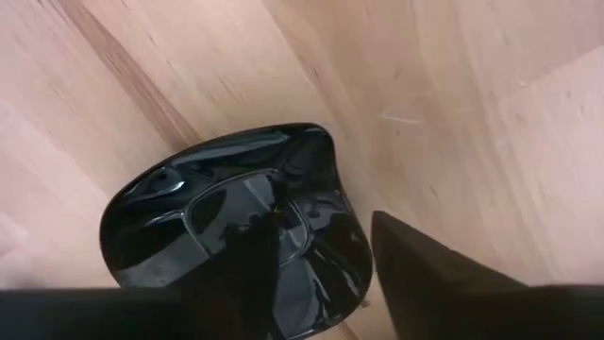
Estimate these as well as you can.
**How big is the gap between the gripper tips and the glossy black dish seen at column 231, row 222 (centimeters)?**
3.8

